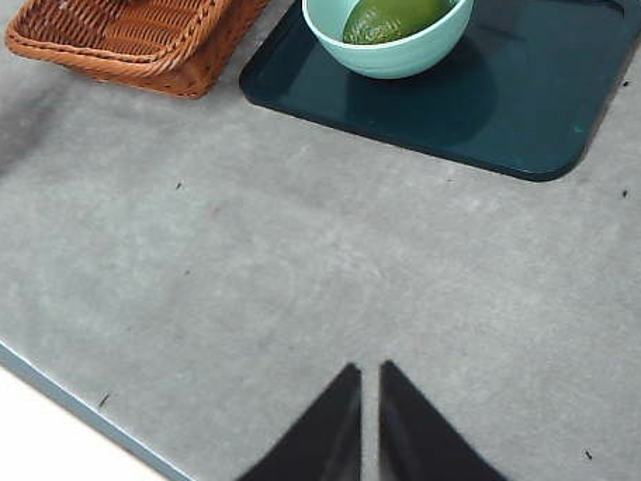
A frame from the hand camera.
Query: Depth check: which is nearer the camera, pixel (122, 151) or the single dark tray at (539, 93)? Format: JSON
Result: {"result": "single dark tray at (539, 93)"}
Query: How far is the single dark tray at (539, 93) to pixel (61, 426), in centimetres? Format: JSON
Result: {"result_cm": 36.2}
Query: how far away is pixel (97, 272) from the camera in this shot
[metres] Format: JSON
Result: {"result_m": 0.446}
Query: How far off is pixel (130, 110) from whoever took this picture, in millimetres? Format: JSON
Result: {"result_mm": 527}
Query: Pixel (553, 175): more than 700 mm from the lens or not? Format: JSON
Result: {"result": false}
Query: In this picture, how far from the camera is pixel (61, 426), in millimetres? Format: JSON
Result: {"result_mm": 393}
